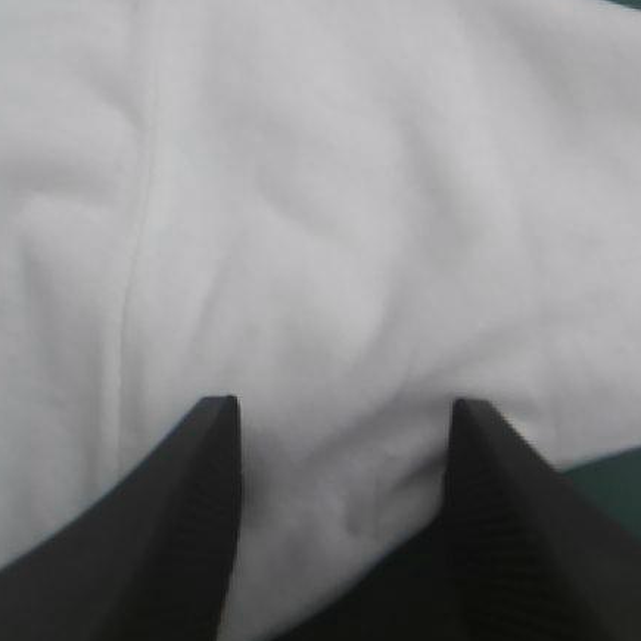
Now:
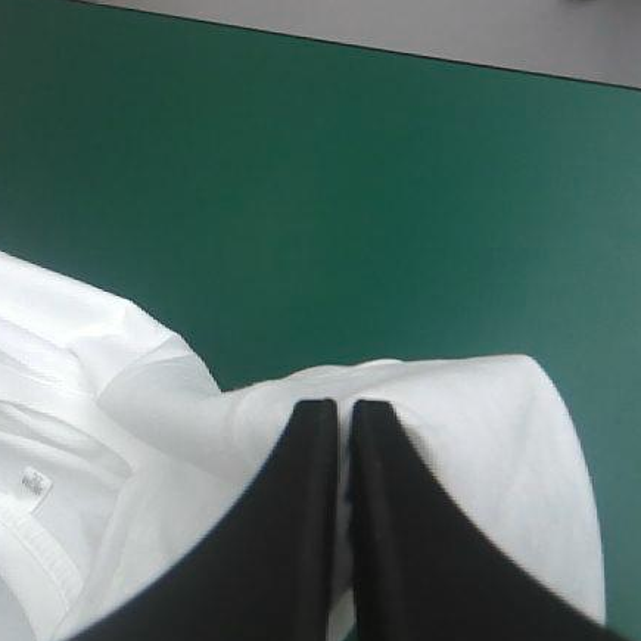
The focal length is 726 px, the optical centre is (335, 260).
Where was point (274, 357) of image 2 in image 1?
out of view
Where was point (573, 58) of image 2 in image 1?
out of view
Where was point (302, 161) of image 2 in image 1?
out of view
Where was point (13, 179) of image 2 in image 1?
out of view
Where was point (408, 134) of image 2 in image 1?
out of view
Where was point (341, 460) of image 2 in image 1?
on the gripper
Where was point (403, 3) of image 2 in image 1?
out of view
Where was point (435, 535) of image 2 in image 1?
on the gripper
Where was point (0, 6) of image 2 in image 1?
out of view
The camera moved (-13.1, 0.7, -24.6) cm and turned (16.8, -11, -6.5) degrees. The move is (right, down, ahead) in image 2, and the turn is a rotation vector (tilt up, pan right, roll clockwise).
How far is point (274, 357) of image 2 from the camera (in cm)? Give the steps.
In image 1: out of view, so can't triangulate
Depth by eye ≈ 42.2 cm
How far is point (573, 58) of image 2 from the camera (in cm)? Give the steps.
In image 1: out of view, so can't triangulate
Depth by eye ≈ 147.9 cm
